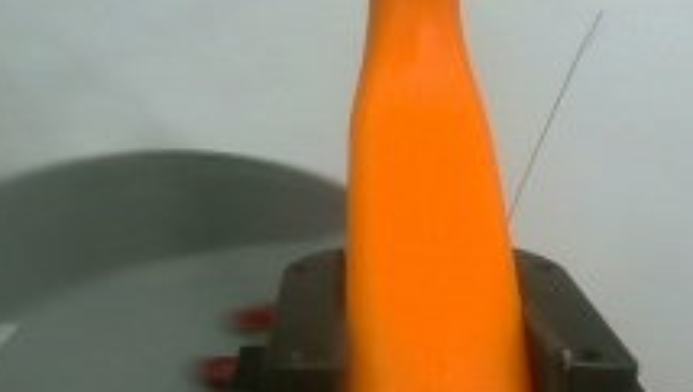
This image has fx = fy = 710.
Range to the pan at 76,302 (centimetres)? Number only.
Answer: 22
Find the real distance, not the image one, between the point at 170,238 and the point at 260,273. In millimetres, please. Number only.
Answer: 33
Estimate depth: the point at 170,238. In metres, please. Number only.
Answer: 0.23
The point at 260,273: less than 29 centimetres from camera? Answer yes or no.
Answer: yes
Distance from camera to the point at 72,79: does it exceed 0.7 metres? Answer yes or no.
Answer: no
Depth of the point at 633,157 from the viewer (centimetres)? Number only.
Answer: 24
